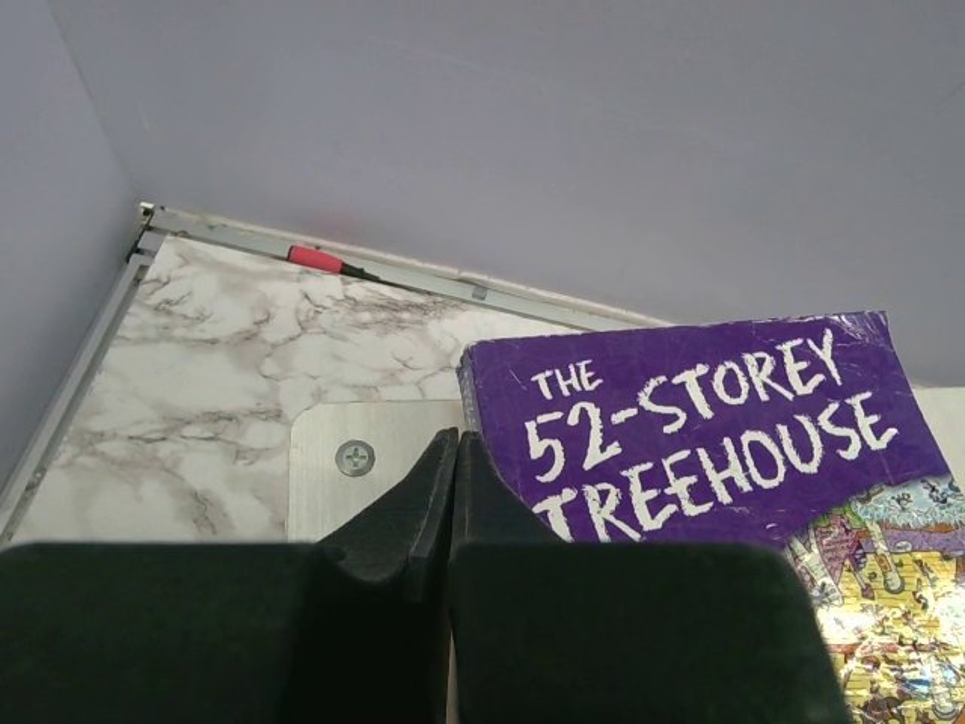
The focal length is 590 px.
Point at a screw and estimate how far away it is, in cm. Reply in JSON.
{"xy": [356, 456], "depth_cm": 18.4}
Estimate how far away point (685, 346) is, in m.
0.173
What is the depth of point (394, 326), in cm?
61.1
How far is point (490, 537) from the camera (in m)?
0.081
